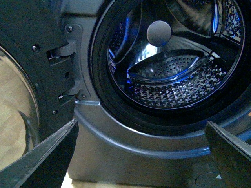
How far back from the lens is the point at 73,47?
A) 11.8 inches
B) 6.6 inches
A
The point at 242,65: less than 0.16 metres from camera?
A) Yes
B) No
B
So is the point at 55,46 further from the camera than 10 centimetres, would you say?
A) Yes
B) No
A
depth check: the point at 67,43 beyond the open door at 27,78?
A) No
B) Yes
B
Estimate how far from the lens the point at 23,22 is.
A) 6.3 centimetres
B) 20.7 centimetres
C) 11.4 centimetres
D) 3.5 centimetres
B
